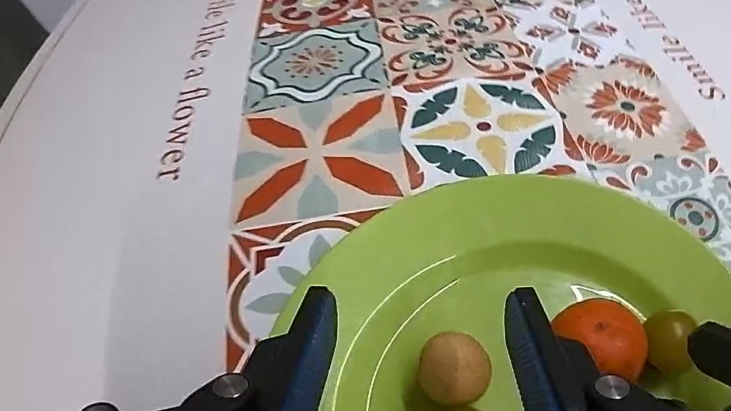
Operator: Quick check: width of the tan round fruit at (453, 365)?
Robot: roughly 26 millimeters
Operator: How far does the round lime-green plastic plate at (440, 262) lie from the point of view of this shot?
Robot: roughly 202 millimeters
